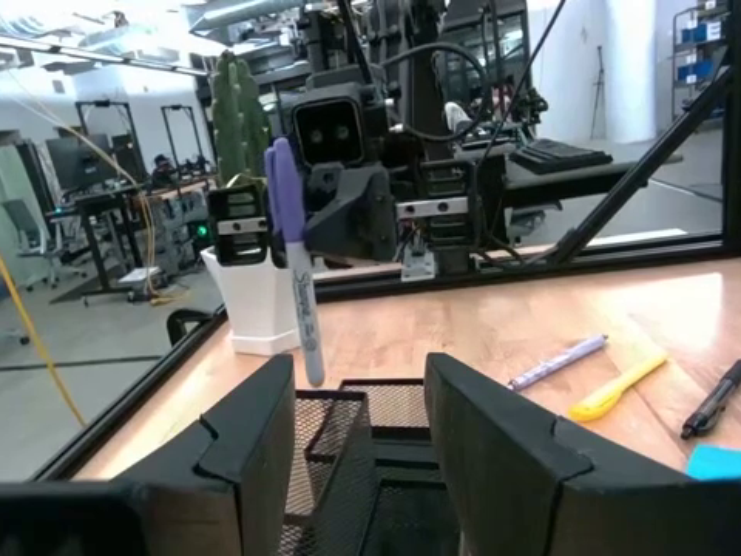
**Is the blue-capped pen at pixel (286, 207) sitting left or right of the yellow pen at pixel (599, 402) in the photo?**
left

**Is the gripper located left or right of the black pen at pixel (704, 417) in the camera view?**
left

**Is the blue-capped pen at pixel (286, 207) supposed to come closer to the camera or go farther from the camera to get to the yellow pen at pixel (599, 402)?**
farther

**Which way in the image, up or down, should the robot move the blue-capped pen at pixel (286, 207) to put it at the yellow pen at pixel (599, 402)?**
down

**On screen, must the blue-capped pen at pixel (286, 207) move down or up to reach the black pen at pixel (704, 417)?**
down

